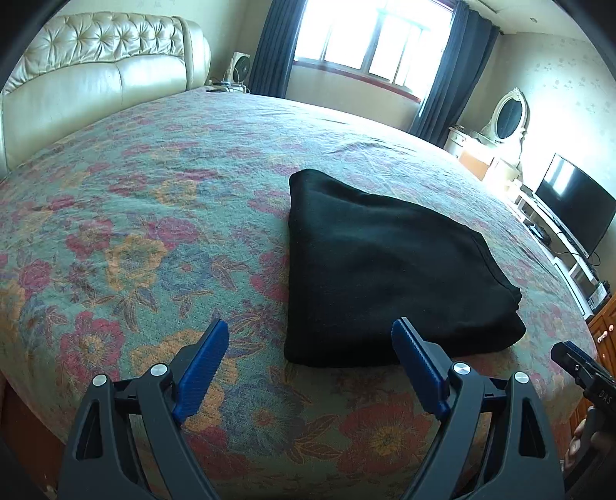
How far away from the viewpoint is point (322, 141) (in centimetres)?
61.0

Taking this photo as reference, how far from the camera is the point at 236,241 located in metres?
0.23

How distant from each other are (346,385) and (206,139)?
55.8 centimetres

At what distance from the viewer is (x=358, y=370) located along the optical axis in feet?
0.54

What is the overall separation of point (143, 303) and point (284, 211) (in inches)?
7.82

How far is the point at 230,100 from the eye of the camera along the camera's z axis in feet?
3.16

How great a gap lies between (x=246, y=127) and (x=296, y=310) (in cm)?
61.1

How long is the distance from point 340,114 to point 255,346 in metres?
1.47

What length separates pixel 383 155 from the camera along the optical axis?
2.198ft

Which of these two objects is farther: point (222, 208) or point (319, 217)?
point (222, 208)

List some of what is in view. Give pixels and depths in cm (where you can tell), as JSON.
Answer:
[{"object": "black pants", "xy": [385, 265], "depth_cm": 18.4}, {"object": "oval mirror", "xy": [508, 115]}, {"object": "cream tufted headboard", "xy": [96, 73]}, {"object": "TV", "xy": [573, 215]}, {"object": "floral bedspread", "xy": [153, 215], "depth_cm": 23.5}]

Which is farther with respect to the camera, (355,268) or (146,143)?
(146,143)

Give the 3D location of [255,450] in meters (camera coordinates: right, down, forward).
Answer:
(-0.034, 0.122, 0.108)

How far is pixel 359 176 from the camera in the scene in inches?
18.74

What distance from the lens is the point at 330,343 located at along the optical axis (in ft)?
0.43

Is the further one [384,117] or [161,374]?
[384,117]

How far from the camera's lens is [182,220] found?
9.42 inches

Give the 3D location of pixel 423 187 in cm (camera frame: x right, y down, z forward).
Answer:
(29.7, -18.1, 54.1)
